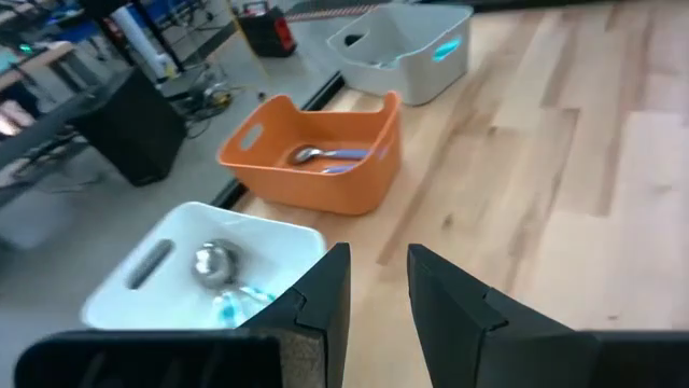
The white bin at x=168, y=303 right of the gripper? Answer yes or no. Answer: no
Must the end effector translate rightward to align with the orange bin at x=281, y=128? Answer yes or no. Answer: no
Based on the wrist camera, what up or down move of the end effector aligns it with the white bin at x=168, y=303? Answer: 16.6 centimeters down
Would the white bin at x=168, y=303 remain out ahead of the end effector after it moves 30 centimeters forward? Answer yes or no. Answer: no
